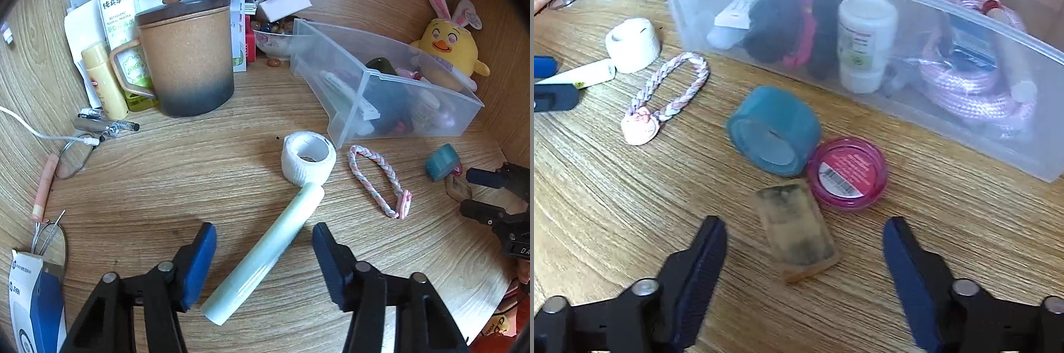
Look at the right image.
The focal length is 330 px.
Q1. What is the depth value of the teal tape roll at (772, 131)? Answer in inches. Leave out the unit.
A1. 5.0

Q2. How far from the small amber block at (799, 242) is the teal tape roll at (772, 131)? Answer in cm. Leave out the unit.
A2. 4.4

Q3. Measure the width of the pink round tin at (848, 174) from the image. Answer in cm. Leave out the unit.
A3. 3.5

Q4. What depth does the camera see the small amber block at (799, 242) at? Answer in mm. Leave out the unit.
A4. 120

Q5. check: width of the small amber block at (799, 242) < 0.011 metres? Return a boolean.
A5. False

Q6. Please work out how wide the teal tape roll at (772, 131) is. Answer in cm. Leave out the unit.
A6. 3.6

